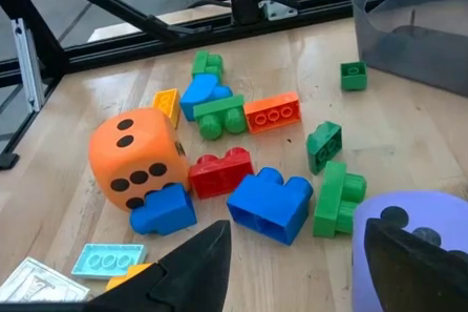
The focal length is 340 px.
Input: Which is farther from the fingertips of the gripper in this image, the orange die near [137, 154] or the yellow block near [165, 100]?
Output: The yellow block
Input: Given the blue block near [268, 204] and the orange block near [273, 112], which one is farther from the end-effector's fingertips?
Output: The orange block
